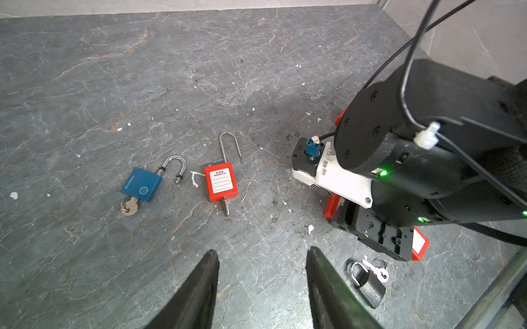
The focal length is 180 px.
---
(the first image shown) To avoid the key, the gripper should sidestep left.
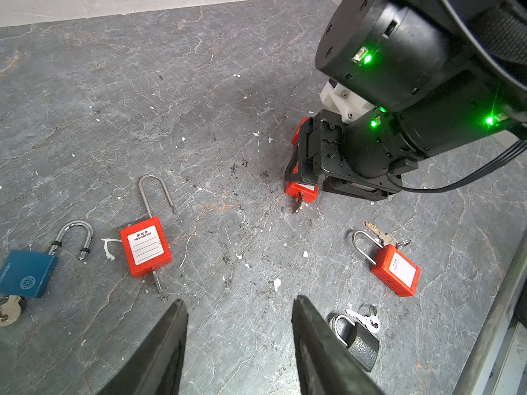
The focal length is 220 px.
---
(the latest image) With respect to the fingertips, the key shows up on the left side of the frame.
